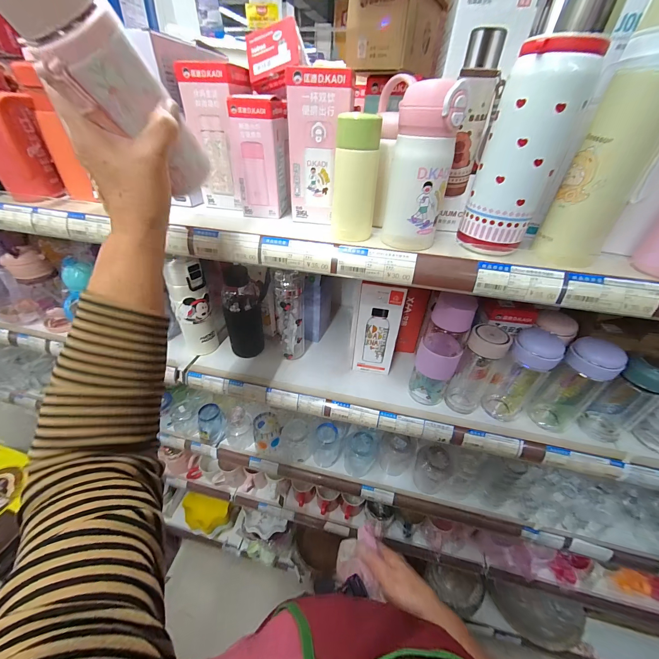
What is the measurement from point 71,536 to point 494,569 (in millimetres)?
1100

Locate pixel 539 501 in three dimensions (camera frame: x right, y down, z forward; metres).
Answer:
(0.498, 0.409, 0.680)

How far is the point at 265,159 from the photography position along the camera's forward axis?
0.381 metres

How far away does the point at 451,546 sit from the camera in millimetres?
874

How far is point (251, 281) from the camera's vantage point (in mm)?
591

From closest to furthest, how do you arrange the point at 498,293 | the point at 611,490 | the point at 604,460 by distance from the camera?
the point at 498,293, the point at 604,460, the point at 611,490

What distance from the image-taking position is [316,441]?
695mm

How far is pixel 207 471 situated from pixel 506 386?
96.4 cm

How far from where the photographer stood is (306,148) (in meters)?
0.360

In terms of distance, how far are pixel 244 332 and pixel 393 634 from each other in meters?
0.491

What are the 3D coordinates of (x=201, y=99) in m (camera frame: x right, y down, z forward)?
(-0.170, -0.304, 0.379)

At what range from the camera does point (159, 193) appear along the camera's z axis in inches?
10.31

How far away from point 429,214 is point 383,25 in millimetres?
220

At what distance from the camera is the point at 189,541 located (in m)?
1.274

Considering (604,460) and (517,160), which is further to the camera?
(604,460)

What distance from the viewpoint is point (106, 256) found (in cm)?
26.0

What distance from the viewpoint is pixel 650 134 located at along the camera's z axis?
0.845 feet

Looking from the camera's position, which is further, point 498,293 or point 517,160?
point 498,293

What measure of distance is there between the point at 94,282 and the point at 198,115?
28.3cm

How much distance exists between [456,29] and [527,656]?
1888mm

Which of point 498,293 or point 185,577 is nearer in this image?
point 498,293

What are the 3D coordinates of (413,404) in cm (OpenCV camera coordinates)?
(16.1, 14.5, 55.2)

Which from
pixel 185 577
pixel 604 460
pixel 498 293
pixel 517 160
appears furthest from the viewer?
pixel 185 577
